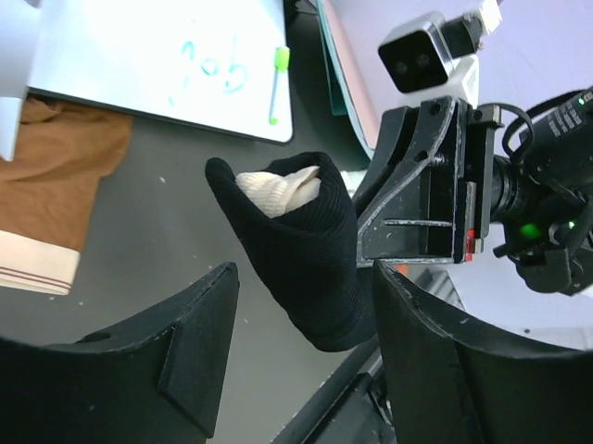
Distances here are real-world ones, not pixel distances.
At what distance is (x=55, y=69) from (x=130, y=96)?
0.060m

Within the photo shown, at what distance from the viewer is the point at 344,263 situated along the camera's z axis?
152 mm

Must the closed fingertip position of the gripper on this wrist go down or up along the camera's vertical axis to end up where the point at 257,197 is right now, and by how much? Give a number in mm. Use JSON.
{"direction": "up", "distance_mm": 30}

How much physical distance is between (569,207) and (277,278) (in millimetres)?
240

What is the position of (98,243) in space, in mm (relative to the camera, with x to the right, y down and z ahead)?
(-181, 19, 321)

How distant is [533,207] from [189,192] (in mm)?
332

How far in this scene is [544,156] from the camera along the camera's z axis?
0.795 feet

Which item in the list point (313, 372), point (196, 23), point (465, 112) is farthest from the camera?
point (313, 372)

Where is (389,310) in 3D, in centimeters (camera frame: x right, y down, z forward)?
(2.8, 2.8, 11.4)

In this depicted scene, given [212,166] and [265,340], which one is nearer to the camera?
[212,166]

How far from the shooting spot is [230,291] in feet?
0.432

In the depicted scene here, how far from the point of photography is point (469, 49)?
225 millimetres

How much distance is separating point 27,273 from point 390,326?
28.7 centimetres

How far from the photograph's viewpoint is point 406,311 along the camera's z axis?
9.5 centimetres

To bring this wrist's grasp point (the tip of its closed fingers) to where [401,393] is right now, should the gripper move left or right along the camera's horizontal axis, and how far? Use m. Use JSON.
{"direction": "right", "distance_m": 0.027}

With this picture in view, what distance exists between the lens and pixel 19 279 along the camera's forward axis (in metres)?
0.270

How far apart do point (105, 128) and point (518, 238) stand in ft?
1.255

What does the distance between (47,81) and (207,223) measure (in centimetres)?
19.3

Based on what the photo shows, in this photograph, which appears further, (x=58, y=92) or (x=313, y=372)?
(x=313, y=372)

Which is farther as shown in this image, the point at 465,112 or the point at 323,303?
the point at 465,112

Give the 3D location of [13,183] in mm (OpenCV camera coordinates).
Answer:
(-225, -31, 280)

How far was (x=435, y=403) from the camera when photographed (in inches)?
2.92

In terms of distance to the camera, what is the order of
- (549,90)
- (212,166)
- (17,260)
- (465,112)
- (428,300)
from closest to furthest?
1. (428,300)
2. (212,166)
3. (465,112)
4. (17,260)
5. (549,90)

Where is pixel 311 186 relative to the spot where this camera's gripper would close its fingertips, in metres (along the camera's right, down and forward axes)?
(0.003, -0.034, 0.001)

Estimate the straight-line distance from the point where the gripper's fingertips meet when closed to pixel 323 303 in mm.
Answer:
24

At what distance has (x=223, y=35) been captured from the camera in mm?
420

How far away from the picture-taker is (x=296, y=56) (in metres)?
0.612
